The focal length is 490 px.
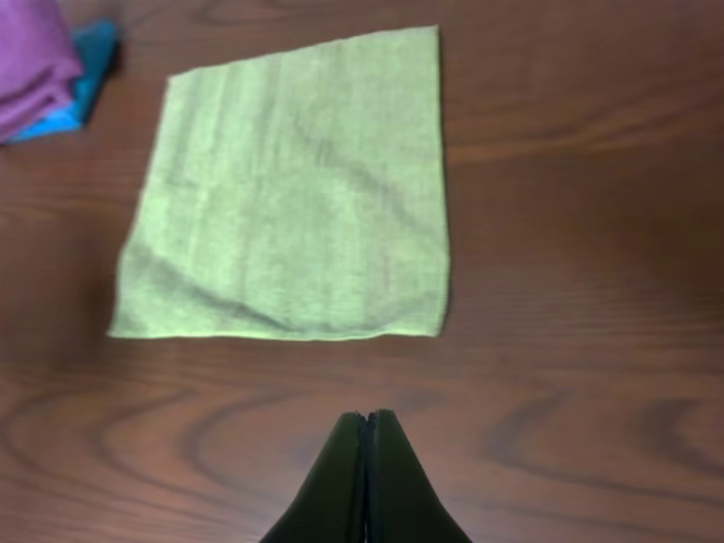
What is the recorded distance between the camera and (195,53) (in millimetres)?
539

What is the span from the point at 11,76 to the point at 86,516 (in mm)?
448

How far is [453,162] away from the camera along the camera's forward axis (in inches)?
15.45

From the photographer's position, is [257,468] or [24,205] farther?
[24,205]

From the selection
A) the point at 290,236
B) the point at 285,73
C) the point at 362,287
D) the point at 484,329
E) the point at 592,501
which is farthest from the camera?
the point at 285,73

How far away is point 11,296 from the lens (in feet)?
1.654

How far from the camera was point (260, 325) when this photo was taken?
38.4cm

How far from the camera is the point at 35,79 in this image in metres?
0.520

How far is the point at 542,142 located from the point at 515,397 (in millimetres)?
193

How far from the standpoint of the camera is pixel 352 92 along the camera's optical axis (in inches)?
17.58

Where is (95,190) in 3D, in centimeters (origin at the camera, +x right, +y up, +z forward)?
(-28.2, 8.6, 51.6)

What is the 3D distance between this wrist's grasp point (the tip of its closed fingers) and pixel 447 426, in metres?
0.250

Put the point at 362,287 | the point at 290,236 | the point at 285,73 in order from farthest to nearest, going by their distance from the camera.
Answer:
1. the point at 285,73
2. the point at 290,236
3. the point at 362,287

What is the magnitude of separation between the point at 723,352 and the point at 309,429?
0.272 meters

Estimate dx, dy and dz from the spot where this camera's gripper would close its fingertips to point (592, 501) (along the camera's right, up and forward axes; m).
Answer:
(0.137, -0.102, 0.194)

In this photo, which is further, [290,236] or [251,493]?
[290,236]

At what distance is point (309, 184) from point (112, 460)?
0.282 metres

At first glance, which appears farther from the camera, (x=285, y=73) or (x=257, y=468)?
(x=285, y=73)

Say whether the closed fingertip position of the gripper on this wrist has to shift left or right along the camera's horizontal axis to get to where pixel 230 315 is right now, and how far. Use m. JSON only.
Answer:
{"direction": "left", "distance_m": 0.105}

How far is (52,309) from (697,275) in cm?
54.8

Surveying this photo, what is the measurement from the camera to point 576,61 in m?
0.387

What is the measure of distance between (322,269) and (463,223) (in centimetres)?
11.6

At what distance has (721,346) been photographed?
11.56 inches

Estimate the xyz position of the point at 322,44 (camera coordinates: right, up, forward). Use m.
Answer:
(-0.039, 0.224, 0.480)

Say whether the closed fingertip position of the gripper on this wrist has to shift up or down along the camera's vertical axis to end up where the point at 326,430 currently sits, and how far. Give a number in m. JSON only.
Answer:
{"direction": "down", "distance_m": 0.080}

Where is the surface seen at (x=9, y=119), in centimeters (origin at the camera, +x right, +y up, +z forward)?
(-39.7, 17.1, 54.5)

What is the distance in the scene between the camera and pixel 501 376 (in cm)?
32.8
